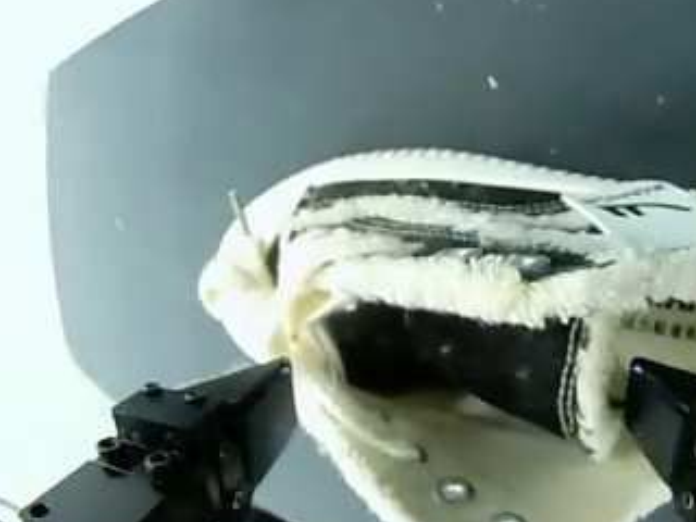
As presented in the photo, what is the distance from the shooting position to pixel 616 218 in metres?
0.097

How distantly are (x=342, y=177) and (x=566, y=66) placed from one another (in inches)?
3.66

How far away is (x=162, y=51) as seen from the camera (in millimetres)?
289

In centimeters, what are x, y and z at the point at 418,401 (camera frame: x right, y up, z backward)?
(2.1, -4.4, -13.9)

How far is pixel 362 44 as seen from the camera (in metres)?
0.193

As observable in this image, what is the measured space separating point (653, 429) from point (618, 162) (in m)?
0.103

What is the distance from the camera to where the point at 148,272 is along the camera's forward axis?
33.9 centimetres

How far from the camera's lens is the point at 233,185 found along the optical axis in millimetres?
258

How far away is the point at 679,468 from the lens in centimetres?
5.9

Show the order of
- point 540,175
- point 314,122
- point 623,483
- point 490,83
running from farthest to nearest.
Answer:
1. point 314,122
2. point 490,83
3. point 540,175
4. point 623,483

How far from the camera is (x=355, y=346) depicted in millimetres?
141

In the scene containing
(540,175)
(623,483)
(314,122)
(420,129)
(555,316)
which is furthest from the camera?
(314,122)

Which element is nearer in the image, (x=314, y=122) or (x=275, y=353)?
(x=275, y=353)

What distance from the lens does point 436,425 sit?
5.13 inches

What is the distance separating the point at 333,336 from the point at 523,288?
3.05 inches

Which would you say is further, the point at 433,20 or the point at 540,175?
the point at 433,20

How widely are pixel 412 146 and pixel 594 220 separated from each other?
102mm

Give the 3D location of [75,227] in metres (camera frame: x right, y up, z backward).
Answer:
(-0.299, 0.026, -0.434)

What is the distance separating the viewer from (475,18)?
0.525ft

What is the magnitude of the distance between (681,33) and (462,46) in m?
0.087

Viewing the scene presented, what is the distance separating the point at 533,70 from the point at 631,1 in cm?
4.8

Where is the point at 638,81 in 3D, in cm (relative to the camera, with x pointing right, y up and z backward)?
(10.0, 6.3, -12.9)

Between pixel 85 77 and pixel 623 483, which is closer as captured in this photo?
pixel 623 483
